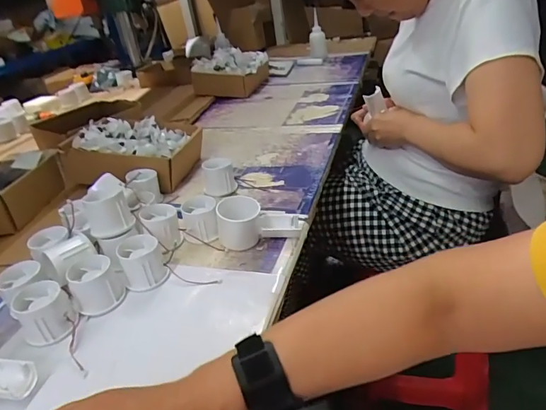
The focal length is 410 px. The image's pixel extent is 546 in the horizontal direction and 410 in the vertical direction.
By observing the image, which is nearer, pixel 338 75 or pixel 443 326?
pixel 443 326

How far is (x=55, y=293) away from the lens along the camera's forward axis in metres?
0.472

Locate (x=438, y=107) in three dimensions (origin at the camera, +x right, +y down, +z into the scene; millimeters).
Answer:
(281, -167, 696)

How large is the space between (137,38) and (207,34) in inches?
17.05

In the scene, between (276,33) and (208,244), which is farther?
(276,33)

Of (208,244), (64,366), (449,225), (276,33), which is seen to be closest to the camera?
(64,366)

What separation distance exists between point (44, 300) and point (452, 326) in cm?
42.6

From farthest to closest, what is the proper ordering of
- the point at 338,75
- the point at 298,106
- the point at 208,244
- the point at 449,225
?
the point at 338,75, the point at 298,106, the point at 449,225, the point at 208,244

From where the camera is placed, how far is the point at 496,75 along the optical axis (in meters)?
0.541

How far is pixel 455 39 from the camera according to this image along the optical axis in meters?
0.617

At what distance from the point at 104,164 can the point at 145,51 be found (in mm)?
1159

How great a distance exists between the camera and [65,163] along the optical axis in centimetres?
72.9

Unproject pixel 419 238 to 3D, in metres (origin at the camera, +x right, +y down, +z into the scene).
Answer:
(0.279, 0.064, 0.781)

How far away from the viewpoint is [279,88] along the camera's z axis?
1.217 metres

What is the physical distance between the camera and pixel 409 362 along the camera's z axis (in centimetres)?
32.9

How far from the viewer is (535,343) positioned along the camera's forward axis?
287 millimetres

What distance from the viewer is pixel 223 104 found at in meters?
1.170

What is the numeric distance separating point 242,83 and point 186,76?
290 millimetres

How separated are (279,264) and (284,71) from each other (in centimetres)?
101.4

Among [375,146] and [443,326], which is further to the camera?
[375,146]

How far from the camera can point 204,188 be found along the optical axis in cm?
72.4

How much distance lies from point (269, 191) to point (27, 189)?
0.445 m

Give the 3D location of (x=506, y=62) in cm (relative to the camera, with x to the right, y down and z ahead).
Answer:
(30.6, -18.7, 53.6)
